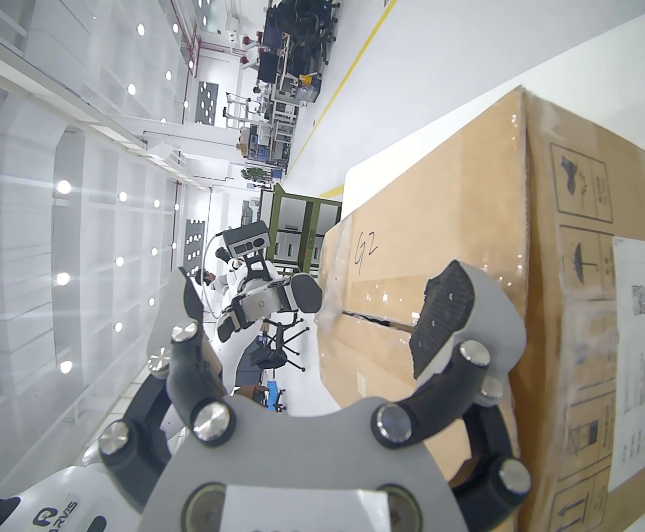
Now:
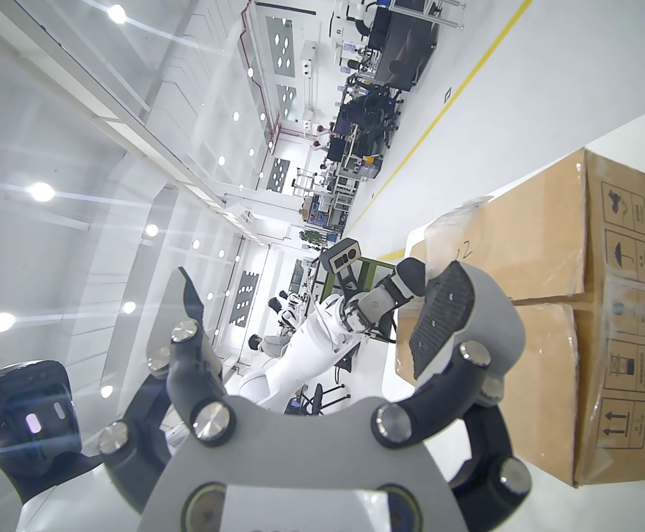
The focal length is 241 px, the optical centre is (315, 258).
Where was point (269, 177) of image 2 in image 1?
[196, 106]
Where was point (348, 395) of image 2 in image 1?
[307, 328]
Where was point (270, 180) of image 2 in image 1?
[198, 110]
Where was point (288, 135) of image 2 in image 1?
[212, 51]
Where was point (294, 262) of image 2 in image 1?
[241, 204]
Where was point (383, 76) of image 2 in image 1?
out of view
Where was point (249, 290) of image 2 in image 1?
[197, 239]
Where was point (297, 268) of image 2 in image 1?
[245, 209]
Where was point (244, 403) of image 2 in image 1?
on the gripper
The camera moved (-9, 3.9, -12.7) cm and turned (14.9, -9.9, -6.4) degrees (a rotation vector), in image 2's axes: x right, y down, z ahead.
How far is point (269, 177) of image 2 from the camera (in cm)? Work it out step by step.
Same point in image 1: (196, 106)
Lens distortion: too large to triangulate
Depth by eye ~ 644.9 cm
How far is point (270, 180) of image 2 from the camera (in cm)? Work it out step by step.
Same point in image 1: (198, 110)
Lens distortion: small
Corrected for the turn = (198, 110) rotated by (-14.9, 9.9, 6.4) degrees = (267, 184)
Shift in y = 184 - 180 = 4 px, too small to triangulate
Depth by eye ~ 644.2 cm
